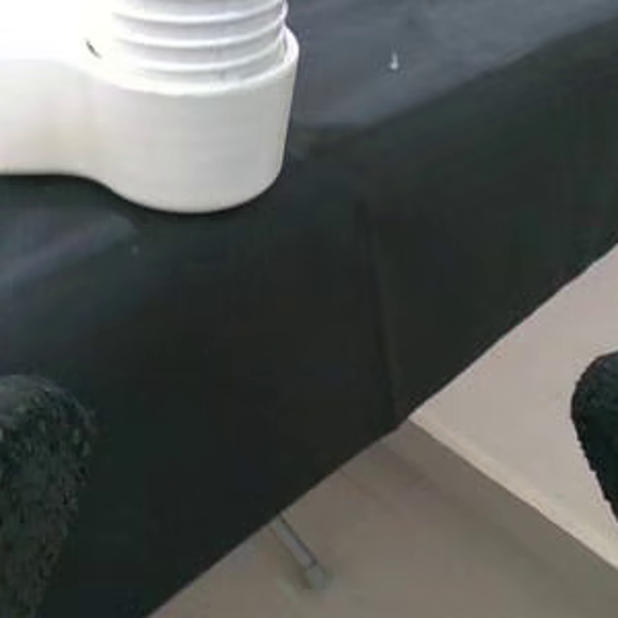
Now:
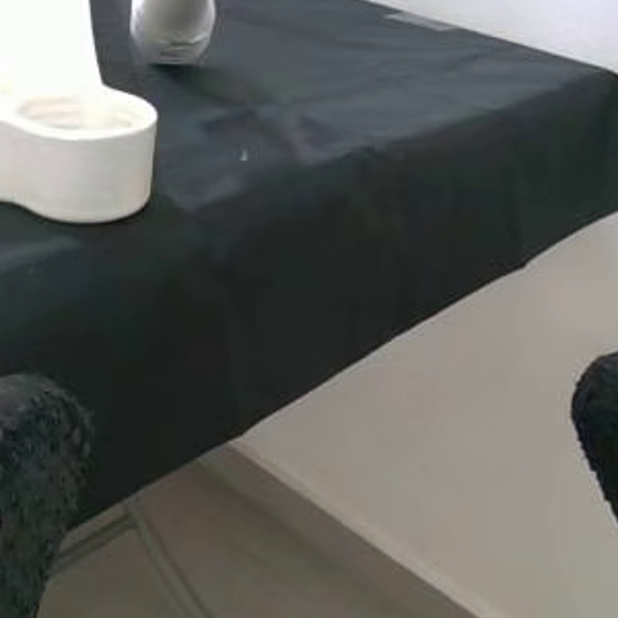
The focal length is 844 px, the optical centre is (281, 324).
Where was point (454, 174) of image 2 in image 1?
out of view
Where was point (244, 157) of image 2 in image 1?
[394, 63]
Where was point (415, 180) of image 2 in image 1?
[592, 82]
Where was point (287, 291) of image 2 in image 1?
[440, 238]
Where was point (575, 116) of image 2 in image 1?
out of view
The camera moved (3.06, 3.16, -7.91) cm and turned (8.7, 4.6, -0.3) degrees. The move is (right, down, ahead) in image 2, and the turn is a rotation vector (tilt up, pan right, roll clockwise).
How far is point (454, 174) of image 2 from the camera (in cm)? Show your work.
In image 1: out of view, so can't triangulate
Depth by eye: about 48.1 cm
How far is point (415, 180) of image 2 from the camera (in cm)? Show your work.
In image 1: (592, 82)
Lens distortion: small
With the camera's turn undone = (592, 82) rotated by (-8.7, -4.6, 0.3) degrees = (510, 222)
Shift in x = 510 - 415 = 95 px
Pixels from centre = 510 - 281 = 229 px
Depth = (focal length * move right - pixels from centre * move ahead) / shift = (844 * 3.06 - 229 * (-7.91)) / 95 = (2582.64 - (-1811.39)) / 95 = 4394.03 / 95 = 46.3 cm
